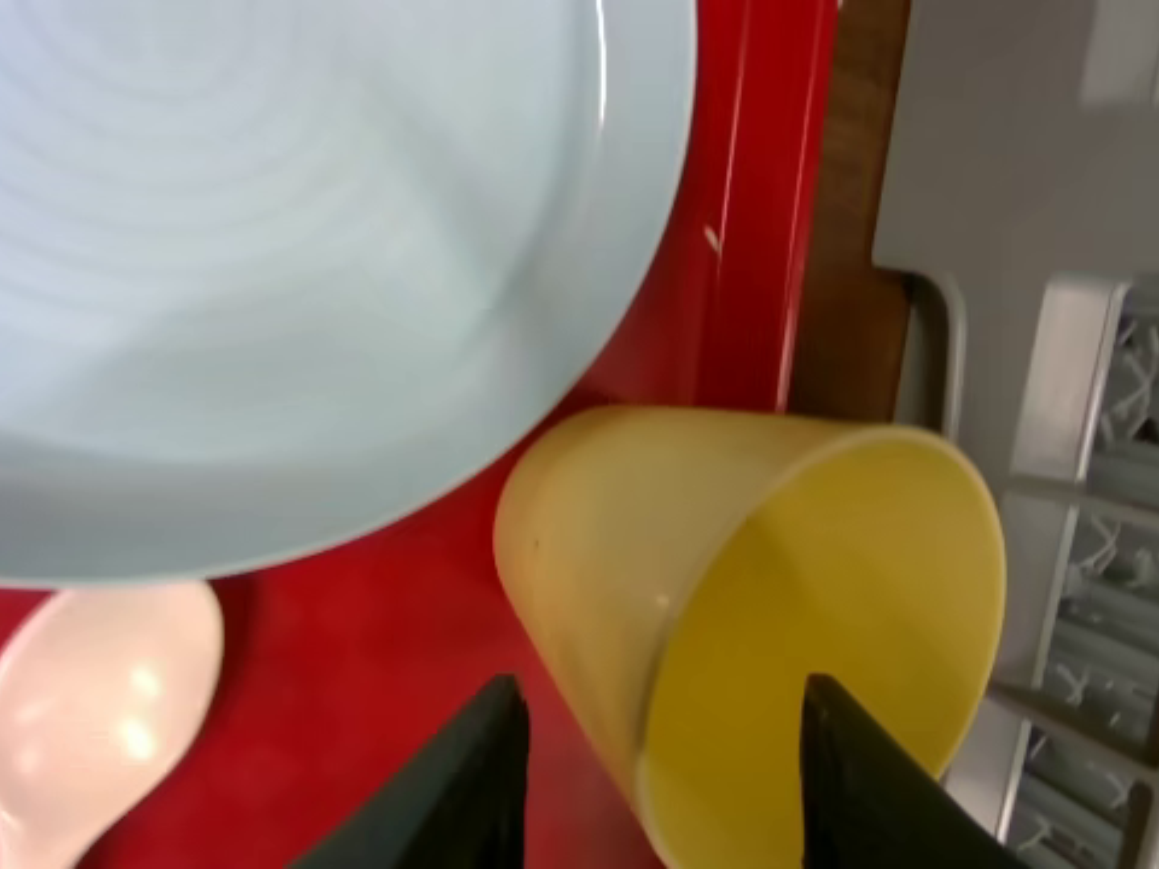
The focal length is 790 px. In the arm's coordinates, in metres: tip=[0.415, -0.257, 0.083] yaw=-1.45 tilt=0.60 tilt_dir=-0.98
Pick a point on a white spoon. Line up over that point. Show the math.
White spoon: at (102, 679)
Spot straight below the gripper: (625, 680)
Error right in the image ≈ -0.063 m
Error up in the image ≈ -0.015 m
Image right, in the arm's axes = (cos(yaw), sin(yaw)) = (cos(-1.45), sin(-1.45)) = (0.121, -0.993)
Image up, in the arm's axes = (-sin(yaw), cos(yaw)) = (0.993, 0.121)
Move = error right · image right + error up · image up = -0.063 · (0.121, -0.993) + (-0.015) · (0.993, 0.121) = (-0.023, 0.061) m
New position = tip + move = (0.415, -0.257) + (-0.023, 0.061) = (0.392, -0.196) m
Distance to move = √((-0.023)² + 0.061²) = 0.065 m
Lined up to begin with (within 0.02 m)? 0.065 ≥ 0.02, so no
